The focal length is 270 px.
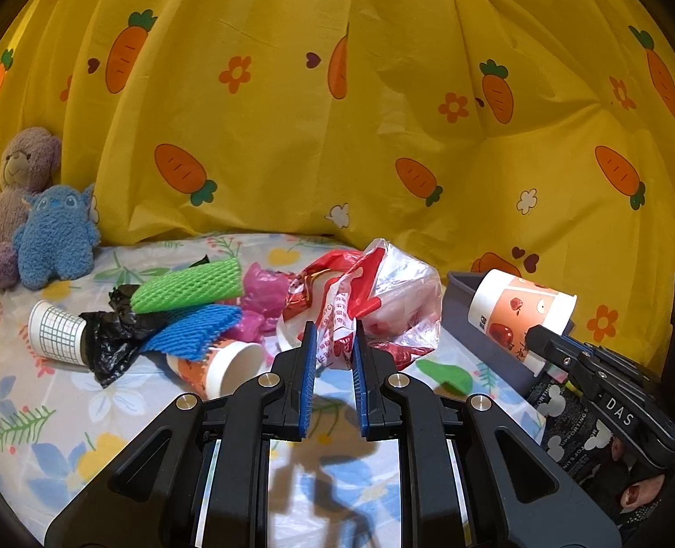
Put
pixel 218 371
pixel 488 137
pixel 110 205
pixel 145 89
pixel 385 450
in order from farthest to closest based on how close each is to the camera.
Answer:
pixel 488 137
pixel 110 205
pixel 145 89
pixel 385 450
pixel 218 371

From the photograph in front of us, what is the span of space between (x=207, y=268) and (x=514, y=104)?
70.3 cm

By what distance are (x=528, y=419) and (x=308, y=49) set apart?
2.155 feet

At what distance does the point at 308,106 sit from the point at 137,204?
1.205 ft

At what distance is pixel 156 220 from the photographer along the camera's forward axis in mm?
432

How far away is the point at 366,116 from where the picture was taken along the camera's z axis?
534mm

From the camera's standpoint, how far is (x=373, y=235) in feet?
2.138

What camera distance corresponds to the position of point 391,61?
47.3 cm

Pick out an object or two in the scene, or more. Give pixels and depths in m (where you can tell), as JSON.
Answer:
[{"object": "yellow carrot curtain", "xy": [337, 137], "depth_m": 0.455}, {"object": "grid-print cup", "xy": [57, 331]}, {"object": "pink bag", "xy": [266, 292], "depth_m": 0.300}, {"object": "bin", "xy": [465, 309]}, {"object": "green foam net", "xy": [191, 287]}, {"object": "blue foam net", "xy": [196, 331]}]

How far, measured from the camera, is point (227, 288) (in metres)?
0.245

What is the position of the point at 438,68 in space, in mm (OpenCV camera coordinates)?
(238, -475, 457)

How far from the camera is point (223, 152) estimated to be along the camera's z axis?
465mm

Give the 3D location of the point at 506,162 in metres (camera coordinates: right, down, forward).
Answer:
(0.449, -0.291, 0.563)

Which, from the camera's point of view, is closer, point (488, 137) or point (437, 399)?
point (437, 399)

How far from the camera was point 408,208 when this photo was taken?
26.59 inches

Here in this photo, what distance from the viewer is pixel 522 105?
1.396 ft

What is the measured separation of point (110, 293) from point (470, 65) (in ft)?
2.714
